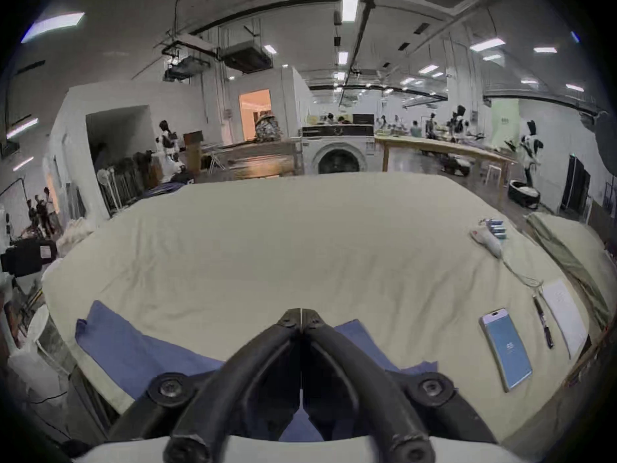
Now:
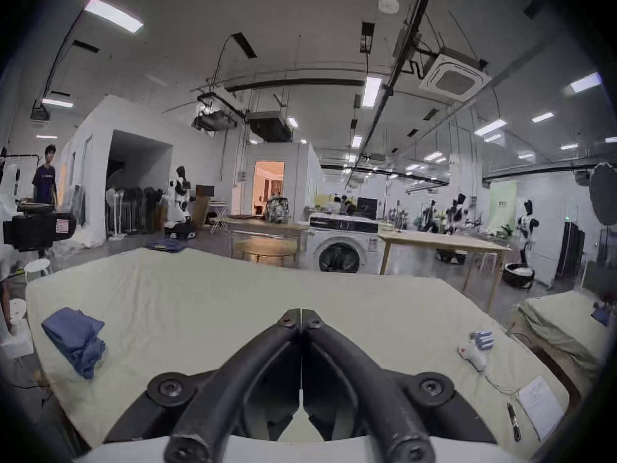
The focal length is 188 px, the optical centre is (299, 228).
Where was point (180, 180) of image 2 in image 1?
[165, 134]
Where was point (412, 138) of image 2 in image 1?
[403, 52]
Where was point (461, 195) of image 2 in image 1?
[461, 107]
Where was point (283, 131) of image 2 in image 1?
[261, 59]
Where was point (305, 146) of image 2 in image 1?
[287, 70]
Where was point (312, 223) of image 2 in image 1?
[304, 134]
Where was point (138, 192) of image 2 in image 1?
[128, 161]
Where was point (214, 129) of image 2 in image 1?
[187, 76]
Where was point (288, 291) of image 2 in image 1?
[287, 193]
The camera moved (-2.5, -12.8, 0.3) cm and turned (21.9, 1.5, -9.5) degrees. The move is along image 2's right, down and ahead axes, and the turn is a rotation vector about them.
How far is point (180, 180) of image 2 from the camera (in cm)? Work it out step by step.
In image 1: (165, 134)
Lens distortion: too large to triangulate
Estimated depth ≈ 339.0 cm
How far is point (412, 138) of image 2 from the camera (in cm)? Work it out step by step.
In image 1: (403, 52)
Lens distortion: too large to triangulate
Estimated depth ≈ 735.2 cm
